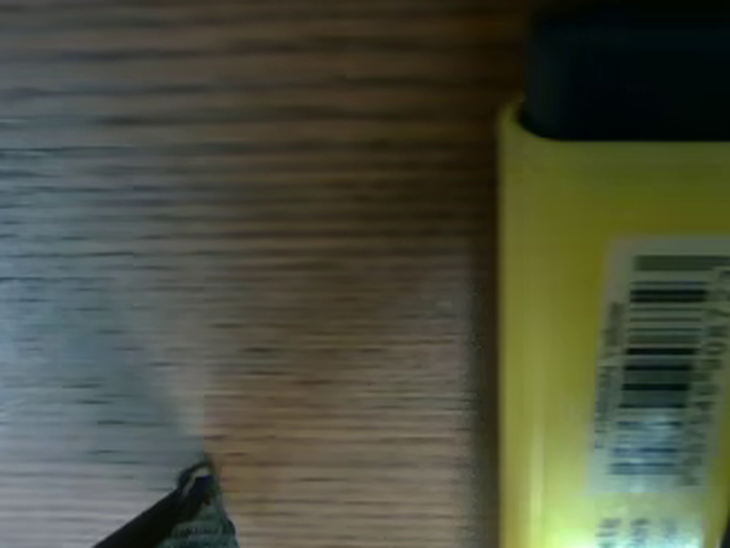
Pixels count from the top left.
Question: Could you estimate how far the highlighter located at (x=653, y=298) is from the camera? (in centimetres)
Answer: 6.2 centimetres.

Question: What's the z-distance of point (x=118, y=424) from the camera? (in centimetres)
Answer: 10.1 centimetres.

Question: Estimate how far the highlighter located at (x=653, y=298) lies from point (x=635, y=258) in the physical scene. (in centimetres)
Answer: 0.5 centimetres.

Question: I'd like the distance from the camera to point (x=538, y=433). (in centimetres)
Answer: 7.3 centimetres.

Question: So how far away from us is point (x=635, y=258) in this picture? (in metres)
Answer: 0.061 metres.

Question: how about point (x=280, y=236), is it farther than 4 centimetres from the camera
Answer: Yes.

